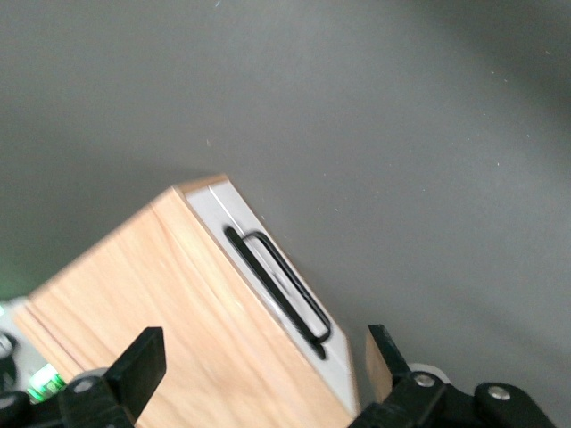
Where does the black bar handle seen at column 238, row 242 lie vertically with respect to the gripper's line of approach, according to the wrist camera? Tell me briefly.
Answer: 12 millimeters up relative to the gripper axis.
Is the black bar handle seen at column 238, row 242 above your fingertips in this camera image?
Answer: Yes.
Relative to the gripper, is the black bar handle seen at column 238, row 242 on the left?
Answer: yes
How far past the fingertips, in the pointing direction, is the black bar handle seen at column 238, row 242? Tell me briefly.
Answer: Roughly 243 millimeters ahead of the tips.
